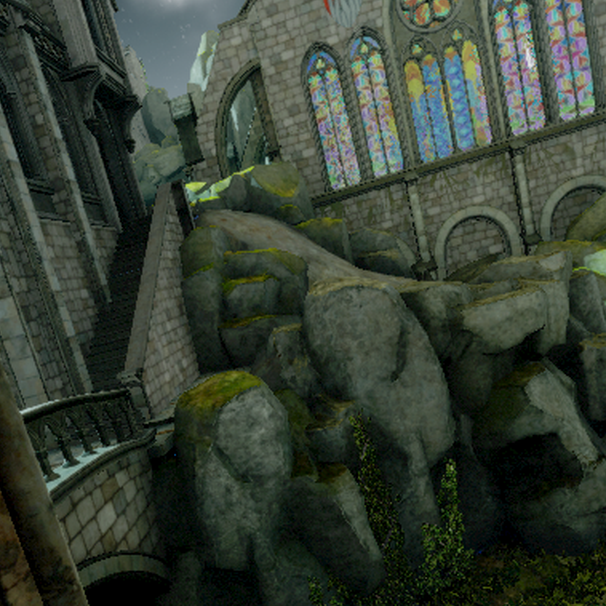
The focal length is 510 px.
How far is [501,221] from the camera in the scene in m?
27.3

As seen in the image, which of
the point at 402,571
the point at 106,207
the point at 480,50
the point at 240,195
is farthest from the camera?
the point at 480,50

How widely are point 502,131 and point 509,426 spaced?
60.2ft

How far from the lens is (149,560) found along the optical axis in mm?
9375

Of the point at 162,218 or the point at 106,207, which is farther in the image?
the point at 106,207

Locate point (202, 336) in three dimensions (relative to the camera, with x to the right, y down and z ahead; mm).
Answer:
(-3661, 1249, 18050)

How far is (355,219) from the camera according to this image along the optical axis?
91.2 feet

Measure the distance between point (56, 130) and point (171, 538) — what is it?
13.1 metres

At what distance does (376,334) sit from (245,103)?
38636 mm

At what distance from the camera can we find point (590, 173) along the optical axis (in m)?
27.1

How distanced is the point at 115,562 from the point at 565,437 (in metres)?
11.1

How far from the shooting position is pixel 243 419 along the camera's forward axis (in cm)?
1091

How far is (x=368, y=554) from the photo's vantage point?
1107cm

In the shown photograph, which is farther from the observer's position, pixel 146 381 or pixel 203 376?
pixel 203 376

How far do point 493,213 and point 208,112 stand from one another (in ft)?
49.9

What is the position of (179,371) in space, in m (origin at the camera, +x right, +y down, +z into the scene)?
(-3.96, 2.22, 15.82)

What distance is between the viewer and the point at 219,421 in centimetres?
1065

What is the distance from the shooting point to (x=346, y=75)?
89.8ft

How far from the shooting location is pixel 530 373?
14193 millimetres

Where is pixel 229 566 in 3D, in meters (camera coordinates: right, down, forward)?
(-1.59, 5.73, 10.31)

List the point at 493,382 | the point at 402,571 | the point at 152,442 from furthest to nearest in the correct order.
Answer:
the point at 493,382 > the point at 402,571 > the point at 152,442

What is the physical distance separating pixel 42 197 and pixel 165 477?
9994 mm

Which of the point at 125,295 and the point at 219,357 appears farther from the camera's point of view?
the point at 219,357
